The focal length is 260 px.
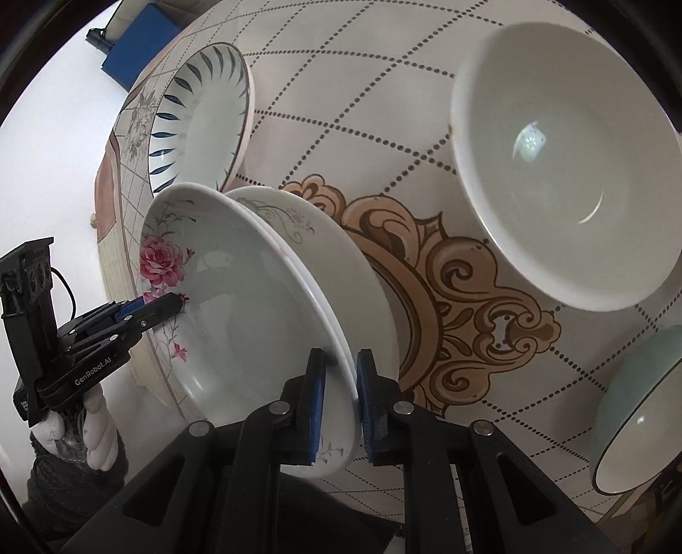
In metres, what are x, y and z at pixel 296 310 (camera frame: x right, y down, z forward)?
(-0.023, 0.011, 0.138)

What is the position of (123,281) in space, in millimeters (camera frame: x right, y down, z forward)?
(-495, -17, 451)

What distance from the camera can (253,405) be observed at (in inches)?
7.46

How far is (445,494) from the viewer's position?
0.137 feet

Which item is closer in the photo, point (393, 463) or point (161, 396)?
point (393, 463)

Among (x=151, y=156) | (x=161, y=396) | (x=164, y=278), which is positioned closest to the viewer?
(x=164, y=278)

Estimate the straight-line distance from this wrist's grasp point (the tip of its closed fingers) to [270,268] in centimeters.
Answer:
6.1

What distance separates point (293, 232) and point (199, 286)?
0.101 metres

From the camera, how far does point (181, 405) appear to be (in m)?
0.451

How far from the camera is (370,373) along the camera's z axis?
97 millimetres

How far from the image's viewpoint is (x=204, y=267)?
6.64 inches

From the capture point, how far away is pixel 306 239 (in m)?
0.128

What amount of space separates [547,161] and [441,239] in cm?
7.9

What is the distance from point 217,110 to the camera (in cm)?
18.3

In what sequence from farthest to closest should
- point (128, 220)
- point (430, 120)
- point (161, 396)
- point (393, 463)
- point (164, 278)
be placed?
point (161, 396), point (128, 220), point (164, 278), point (430, 120), point (393, 463)

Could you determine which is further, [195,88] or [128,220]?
[128,220]

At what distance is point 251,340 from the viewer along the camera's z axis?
0.558 feet

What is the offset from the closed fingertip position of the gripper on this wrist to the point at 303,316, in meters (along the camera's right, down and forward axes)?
(-0.020, -0.022, 0.007)

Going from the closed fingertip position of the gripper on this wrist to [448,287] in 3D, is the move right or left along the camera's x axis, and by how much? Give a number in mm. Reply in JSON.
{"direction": "right", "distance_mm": 62}

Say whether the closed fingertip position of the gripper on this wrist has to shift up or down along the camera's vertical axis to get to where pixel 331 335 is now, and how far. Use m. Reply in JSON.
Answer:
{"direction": "up", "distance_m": 0.018}

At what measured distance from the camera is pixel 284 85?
14.9cm

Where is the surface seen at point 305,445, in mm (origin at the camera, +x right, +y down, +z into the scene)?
(-10, 45, 65)

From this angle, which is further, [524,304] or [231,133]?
[231,133]

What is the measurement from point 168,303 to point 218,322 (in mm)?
49

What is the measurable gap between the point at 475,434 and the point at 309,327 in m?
0.096

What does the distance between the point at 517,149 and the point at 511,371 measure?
13.1 centimetres

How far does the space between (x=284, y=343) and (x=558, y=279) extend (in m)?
0.145
